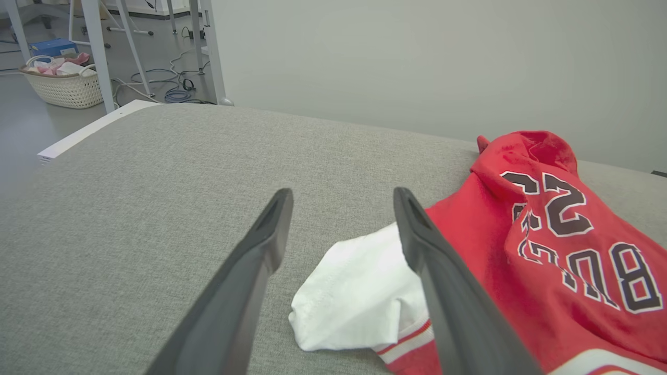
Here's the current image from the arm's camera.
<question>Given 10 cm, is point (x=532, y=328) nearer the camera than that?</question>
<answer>No</answer>
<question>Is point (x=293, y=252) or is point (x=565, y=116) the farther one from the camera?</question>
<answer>Point (x=565, y=116)</answer>
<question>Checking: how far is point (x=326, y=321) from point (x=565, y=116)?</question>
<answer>69.3 cm</answer>
